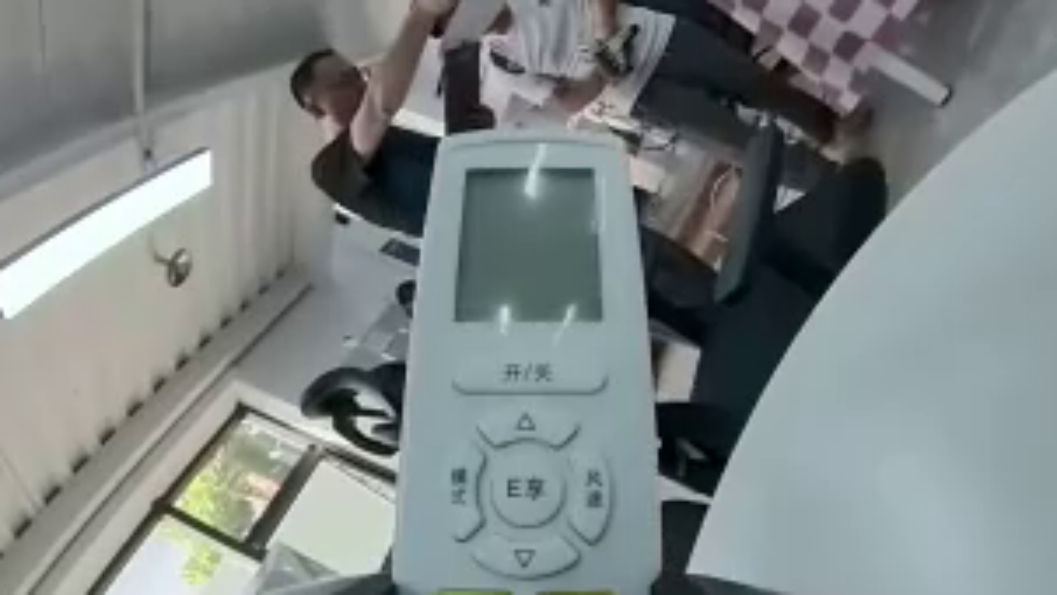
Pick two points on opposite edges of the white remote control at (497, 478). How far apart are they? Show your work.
Actual size ~ 4.8 cm
Edges: (401, 477), (657, 481)
Apparent size = sqrt((657 - 401)**2 + (481 - 477)**2) = 256 px
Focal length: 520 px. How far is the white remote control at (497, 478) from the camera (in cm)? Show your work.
Depth = focal length * actual size / apparent size = 520 * 4.8 / 256 = 9.8 cm
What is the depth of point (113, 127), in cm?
181.1
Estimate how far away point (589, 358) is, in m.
0.101
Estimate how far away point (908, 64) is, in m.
1.111
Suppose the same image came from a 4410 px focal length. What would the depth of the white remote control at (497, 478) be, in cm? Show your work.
Depth = focal length * actual size / apparent size = 4410 * 4.8 / 256 = 82.7 cm
